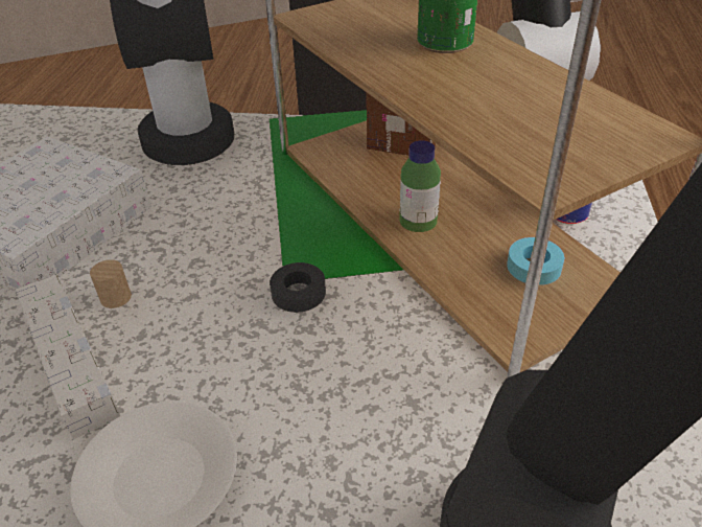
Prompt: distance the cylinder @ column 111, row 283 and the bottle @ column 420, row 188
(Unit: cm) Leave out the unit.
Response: 36.7

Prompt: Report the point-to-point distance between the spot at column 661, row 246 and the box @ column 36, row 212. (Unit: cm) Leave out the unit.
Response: 71.8

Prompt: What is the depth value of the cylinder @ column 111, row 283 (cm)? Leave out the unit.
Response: 74.0

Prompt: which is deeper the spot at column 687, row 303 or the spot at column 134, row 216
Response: spot at column 134, row 216

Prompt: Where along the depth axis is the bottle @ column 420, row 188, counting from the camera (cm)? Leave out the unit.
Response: 79.0

